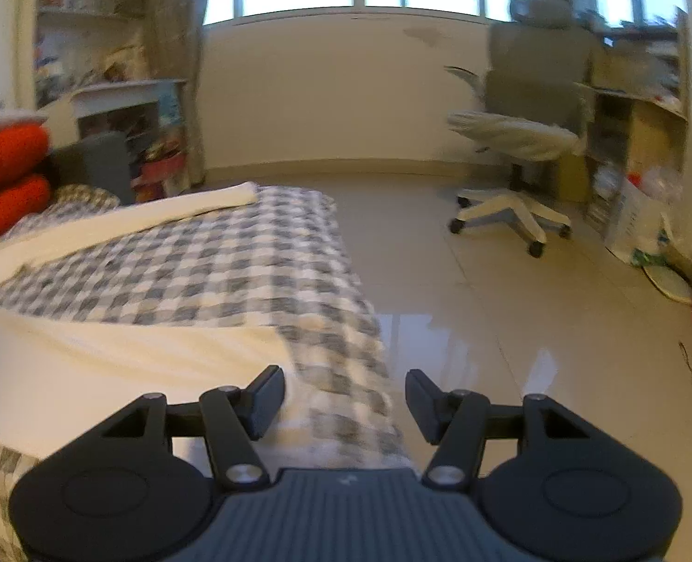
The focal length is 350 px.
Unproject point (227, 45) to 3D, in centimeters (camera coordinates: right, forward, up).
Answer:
(-74.4, 171.9, 149.6)

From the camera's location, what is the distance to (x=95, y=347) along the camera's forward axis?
7.06 inches

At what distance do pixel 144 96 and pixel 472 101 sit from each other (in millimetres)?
1916

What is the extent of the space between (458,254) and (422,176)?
108.4 centimetres

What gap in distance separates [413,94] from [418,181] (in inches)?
22.41

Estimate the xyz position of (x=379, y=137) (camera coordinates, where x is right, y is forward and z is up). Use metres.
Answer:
(0.213, 2.047, 0.908)

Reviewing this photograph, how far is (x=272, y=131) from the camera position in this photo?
203.0cm

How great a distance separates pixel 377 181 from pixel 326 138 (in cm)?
45.2

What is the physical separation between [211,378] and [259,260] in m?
0.13

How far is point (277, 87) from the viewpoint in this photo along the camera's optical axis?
1.89 metres

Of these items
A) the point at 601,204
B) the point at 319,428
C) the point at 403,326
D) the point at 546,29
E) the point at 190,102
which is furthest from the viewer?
the point at 190,102

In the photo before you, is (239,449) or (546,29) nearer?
(239,449)

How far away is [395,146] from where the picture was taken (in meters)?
2.07

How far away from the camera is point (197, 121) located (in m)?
1.93

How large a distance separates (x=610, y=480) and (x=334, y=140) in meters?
2.23

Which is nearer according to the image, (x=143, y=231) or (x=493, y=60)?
(x=143, y=231)

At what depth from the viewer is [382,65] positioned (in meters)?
1.80

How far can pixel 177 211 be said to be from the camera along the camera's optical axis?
0.38 meters

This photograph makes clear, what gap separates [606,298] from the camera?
90.8cm

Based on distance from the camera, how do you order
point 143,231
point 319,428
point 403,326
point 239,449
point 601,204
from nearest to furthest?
point 239,449 → point 319,428 → point 143,231 → point 403,326 → point 601,204

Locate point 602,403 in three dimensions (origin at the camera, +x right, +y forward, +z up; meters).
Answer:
(0.576, 0.578, -0.270)

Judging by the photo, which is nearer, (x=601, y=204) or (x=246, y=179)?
(x=601, y=204)

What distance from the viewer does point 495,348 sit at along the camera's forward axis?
0.77 meters
